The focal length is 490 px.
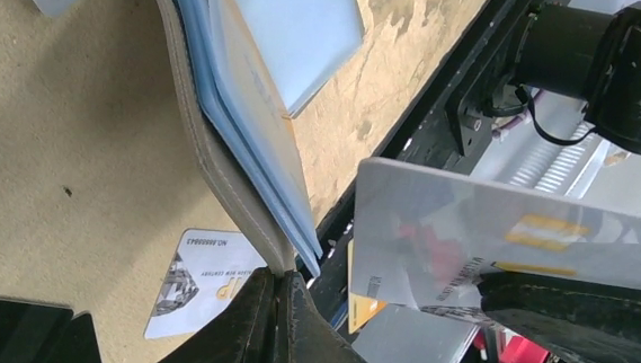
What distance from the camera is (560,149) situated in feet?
2.283

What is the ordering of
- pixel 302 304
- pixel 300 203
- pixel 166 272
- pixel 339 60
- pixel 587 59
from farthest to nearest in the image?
pixel 587 59
pixel 339 60
pixel 166 272
pixel 300 203
pixel 302 304

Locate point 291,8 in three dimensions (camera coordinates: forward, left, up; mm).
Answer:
(192, 12, 68)

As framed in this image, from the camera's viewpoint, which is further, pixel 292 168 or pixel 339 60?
pixel 339 60

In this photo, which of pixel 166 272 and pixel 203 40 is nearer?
pixel 203 40

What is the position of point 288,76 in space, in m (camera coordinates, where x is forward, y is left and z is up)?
(0.208, 0.014, 0.045)

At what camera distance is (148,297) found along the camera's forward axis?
0.658 feet

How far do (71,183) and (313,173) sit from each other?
13.3cm

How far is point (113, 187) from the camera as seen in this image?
16.6 cm

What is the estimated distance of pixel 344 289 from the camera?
0.339 metres

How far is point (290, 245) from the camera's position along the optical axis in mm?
135

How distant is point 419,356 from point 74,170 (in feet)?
1.671

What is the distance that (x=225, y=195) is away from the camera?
0.356ft

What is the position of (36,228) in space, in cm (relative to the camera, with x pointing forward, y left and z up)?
(15.0, 9.1, -1.5)

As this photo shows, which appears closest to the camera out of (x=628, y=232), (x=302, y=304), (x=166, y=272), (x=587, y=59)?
(x=628, y=232)

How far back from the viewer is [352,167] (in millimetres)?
293

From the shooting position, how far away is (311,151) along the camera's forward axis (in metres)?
0.253

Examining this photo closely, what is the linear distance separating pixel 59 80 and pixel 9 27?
0.76 inches

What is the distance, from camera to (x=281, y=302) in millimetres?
110

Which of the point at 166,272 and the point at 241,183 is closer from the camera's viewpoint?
the point at 241,183

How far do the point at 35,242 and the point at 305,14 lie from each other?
13.2cm
